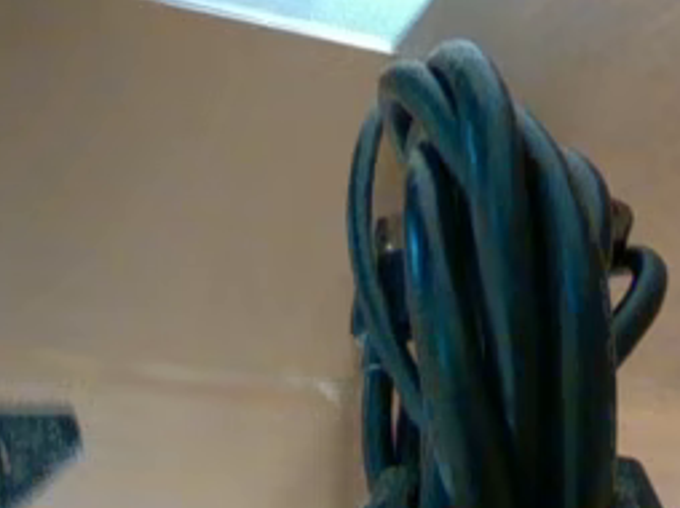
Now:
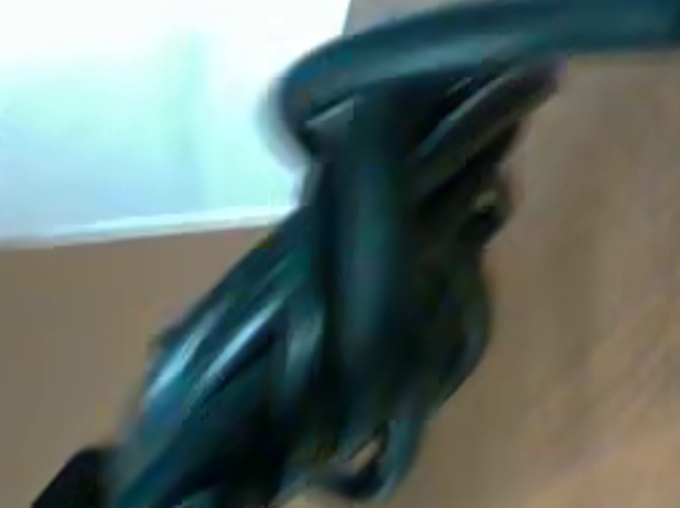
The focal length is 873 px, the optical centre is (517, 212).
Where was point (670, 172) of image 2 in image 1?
out of view
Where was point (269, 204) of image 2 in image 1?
[365, 35]
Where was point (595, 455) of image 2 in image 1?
hidden
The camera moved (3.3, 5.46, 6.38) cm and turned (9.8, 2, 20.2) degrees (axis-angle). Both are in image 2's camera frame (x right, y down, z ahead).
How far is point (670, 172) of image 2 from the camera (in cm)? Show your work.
Match in image 1: out of view, so can't triangulate
Depth ~ 30.8 cm
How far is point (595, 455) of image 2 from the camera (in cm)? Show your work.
Match in image 1: hidden, so can't triangulate
Depth ~ 37.8 cm
